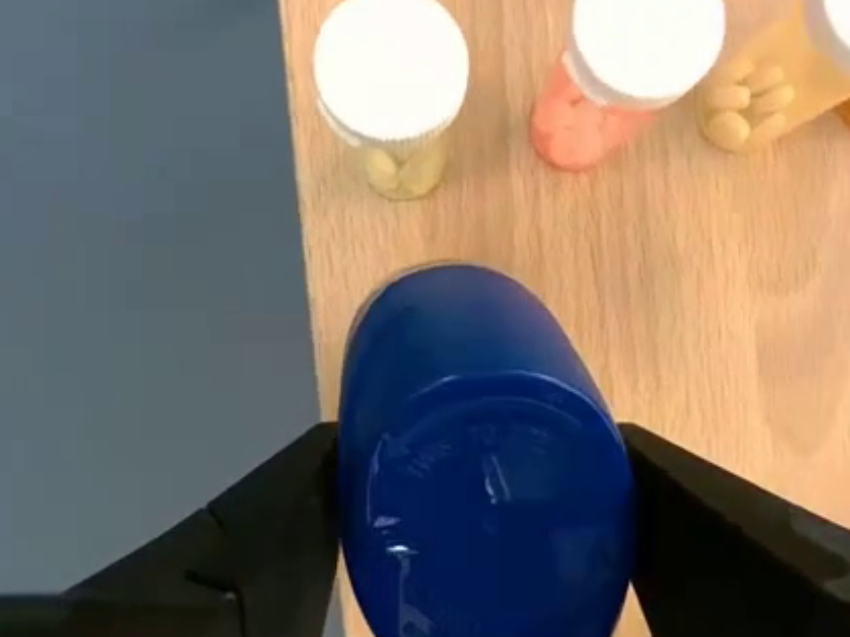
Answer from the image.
> To separate the white cap seen at (x=390, y=55) from the orange bottle seen at (x=640, y=55) by inserting the gripper between them, on which side of the orange bottle seen at (x=640, y=55) does it enter in the image, left or right?
left
> Taking x as the pixel column, increasing rightward, which object would argmax over x return: the white cap seen at (x=390, y=55) or the orange bottle seen at (x=640, y=55)?
the orange bottle
> With image rows numbered from the top starting at zero, is the row number of the white cap seen at (x=390, y=55) larger than that of the blue bottle seen at (x=485, y=479)?
no
